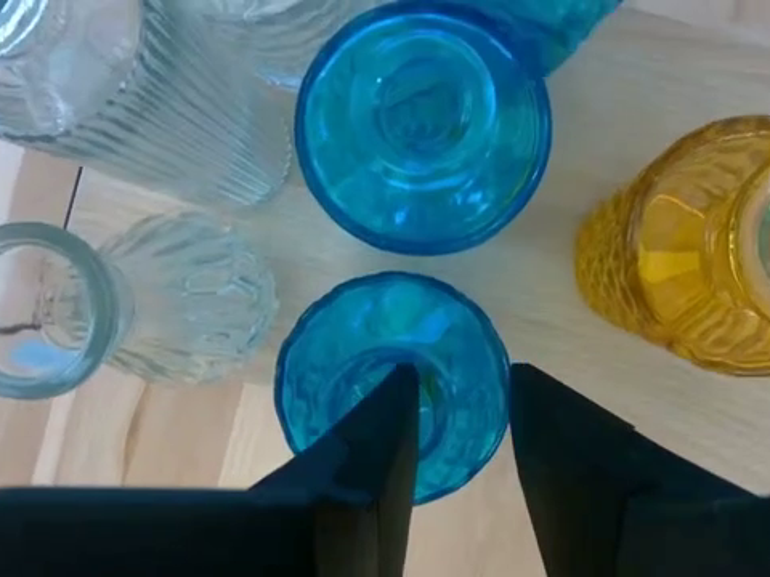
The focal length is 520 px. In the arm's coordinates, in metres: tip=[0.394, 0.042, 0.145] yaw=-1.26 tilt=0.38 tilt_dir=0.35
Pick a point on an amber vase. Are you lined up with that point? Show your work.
Amber vase: at (749, 257)
Spot straight below the gripper: (443, 348)
Offset right in the picture ≈ 0.068 m
Offset up in the picture ≈ 0.028 m
Picture right, in the arm's axes = (cos(yaw), sin(yaw)) = (cos(-1.26), sin(-1.26)) = (0.306, -0.952)
Picture up, in the arm's axes = (-sin(yaw), cos(yaw)) = (0.952, 0.306)
Move = offset right * picture right + offset up * picture up = 0.068 * (0.306, -0.952) + 0.028 * (0.952, 0.306) = (0.047, -0.056) m
Target = tip + move = (0.394, 0.042) + (0.047, -0.056) = (0.441, -0.014) m
Distance to move = sqrt(0.047^2 + (-0.056)^2) = 0.073 m
Lined up (within 0.02 m)? 0.073 >= 0.02, so no
